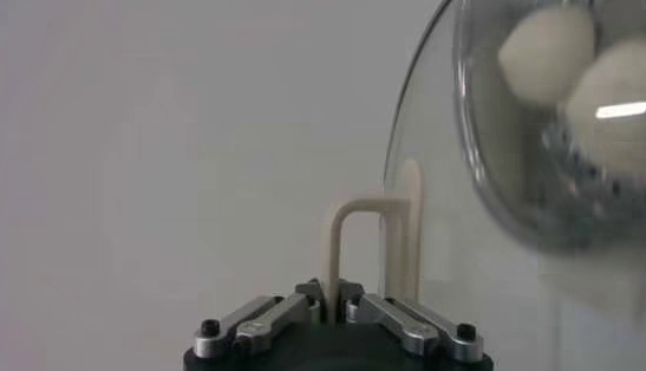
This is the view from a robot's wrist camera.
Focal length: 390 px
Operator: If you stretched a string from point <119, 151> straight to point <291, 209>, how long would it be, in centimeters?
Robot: Roughly 26.9 cm.
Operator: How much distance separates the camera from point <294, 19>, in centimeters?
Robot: The depth is 54.8 cm.
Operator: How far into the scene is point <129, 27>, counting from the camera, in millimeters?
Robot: Approximately 549 mm.
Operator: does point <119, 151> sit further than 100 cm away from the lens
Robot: no
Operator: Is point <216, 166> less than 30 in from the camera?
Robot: yes
